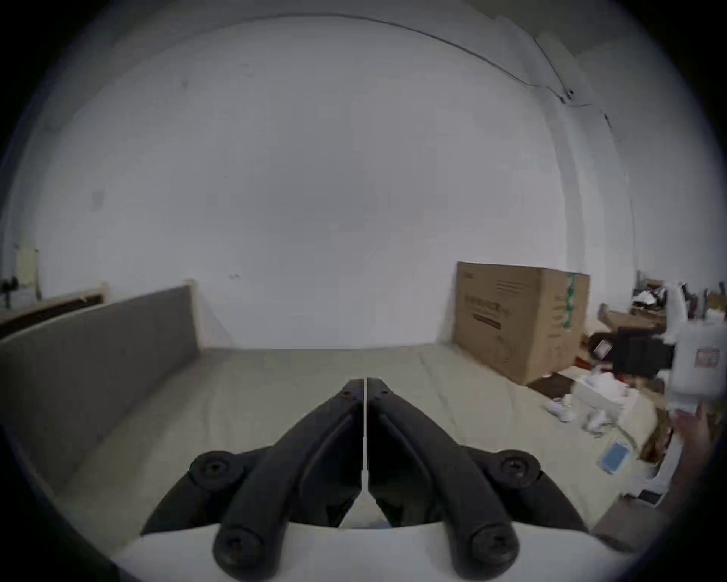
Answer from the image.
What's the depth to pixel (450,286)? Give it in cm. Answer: 123.5 cm
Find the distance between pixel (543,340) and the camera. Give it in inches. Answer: 26.7 in
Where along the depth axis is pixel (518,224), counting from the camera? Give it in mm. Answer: 1279 mm
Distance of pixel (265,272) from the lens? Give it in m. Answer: 1.024 m
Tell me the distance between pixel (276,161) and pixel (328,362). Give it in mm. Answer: 1068 mm
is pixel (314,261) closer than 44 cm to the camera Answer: nope
